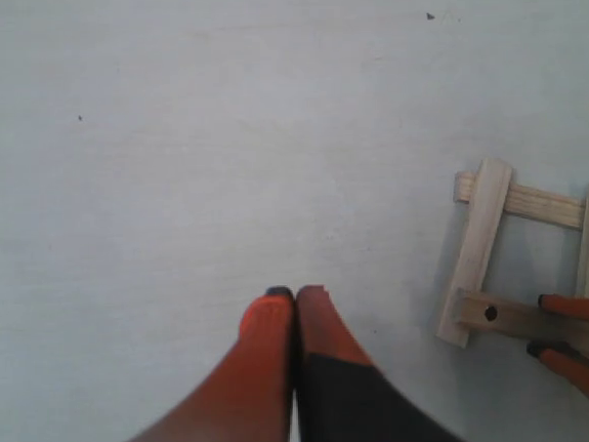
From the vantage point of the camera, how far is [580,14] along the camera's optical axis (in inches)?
14.12

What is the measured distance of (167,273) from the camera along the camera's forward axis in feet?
0.848

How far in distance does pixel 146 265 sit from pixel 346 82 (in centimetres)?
15.7

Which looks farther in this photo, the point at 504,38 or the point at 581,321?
the point at 504,38

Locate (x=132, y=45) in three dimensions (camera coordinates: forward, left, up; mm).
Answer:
(273, 89, 97)

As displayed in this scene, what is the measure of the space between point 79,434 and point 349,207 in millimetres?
174

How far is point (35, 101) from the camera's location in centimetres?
25.7

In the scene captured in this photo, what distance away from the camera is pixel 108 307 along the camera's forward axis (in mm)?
249

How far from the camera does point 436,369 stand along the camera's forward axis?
0.285 meters

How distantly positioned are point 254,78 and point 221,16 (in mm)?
42

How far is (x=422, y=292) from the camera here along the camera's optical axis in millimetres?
291

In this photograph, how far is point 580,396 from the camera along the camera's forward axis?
0.304 m

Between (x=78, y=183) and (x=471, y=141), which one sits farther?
(x=471, y=141)

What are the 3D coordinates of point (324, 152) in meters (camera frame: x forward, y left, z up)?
(0.291, -0.017, 0.040)

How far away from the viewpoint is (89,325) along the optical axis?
0.807 ft

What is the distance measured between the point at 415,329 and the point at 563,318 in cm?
8.4

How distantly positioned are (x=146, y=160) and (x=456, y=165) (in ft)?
0.603

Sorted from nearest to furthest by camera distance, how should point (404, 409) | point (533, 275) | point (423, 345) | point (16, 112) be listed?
1. point (404, 409)
2. point (16, 112)
3. point (423, 345)
4. point (533, 275)

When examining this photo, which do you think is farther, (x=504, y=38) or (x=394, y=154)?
(x=504, y=38)

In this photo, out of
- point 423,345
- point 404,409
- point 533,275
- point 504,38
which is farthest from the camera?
point 504,38

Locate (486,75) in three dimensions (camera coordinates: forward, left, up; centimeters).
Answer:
(32.9, -12.6, 9.6)

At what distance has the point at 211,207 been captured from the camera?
0.883 ft

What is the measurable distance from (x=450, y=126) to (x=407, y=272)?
9.7cm
